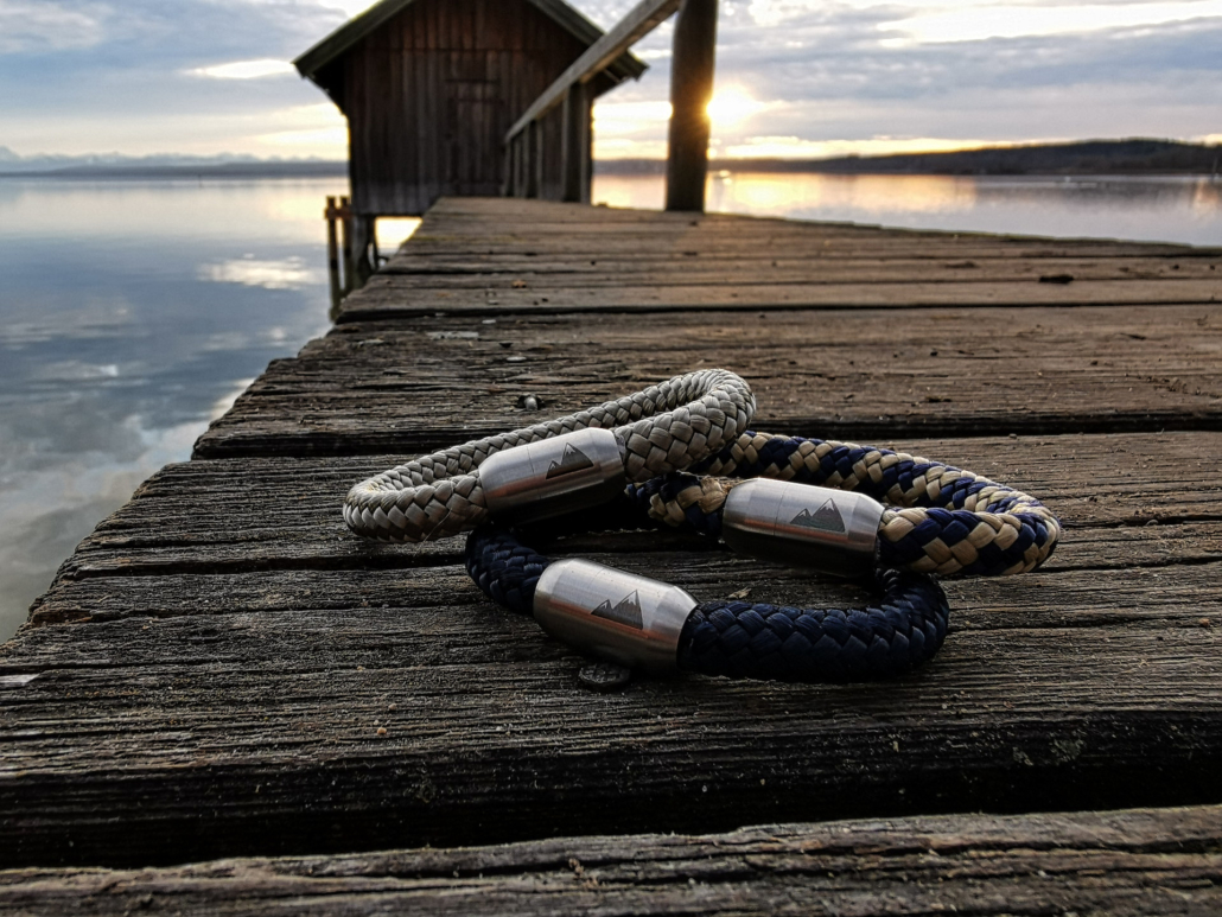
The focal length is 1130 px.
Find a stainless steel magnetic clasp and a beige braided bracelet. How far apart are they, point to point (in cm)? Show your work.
Stainless steel magnetic clasp: pixel (803, 526), depth ≈ 17.0 cm
Beige braided bracelet: pixel (634, 428), depth ≈ 18.9 cm
Offset across the image ≈ 3.0 cm
Depth offset = 18.9 - 17.0 = 1.9 cm
Straight-line distance = √(offset across the image² + depth offset²) = √(3.0² + 1.9²) = 3.6 cm
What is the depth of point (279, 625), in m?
0.17
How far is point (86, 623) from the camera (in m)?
0.17
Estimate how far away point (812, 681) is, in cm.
15.7
